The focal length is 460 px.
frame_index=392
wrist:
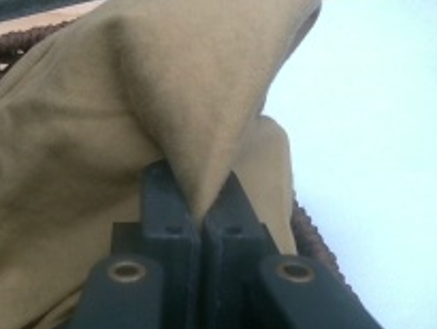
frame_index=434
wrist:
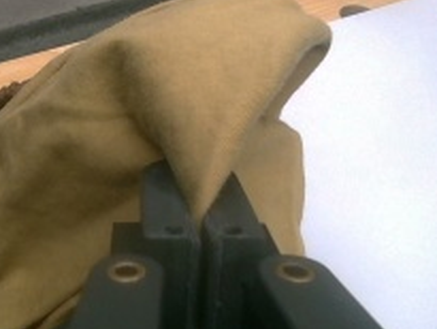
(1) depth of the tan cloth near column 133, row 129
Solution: roughly 0.119 m
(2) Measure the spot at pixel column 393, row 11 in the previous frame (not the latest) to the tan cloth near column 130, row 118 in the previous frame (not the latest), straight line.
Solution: roughly 0.411 m
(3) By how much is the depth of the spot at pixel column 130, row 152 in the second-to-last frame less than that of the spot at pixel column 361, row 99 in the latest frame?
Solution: 0.350 m
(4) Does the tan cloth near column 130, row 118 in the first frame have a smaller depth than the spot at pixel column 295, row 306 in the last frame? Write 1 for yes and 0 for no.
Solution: 0
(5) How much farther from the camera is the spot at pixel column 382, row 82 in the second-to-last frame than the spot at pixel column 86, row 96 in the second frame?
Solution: 0.282 m
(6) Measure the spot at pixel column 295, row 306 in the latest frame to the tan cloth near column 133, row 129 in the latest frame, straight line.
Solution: roughly 0.068 m
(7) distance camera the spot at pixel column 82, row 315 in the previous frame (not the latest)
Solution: roughly 0.060 m
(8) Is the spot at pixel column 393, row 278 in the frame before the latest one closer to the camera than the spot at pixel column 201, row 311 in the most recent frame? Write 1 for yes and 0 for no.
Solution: 0
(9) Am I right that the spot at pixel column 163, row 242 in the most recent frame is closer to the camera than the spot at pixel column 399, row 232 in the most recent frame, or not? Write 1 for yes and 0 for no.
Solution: 1
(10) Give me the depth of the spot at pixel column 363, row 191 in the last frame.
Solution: roughly 0.396 m
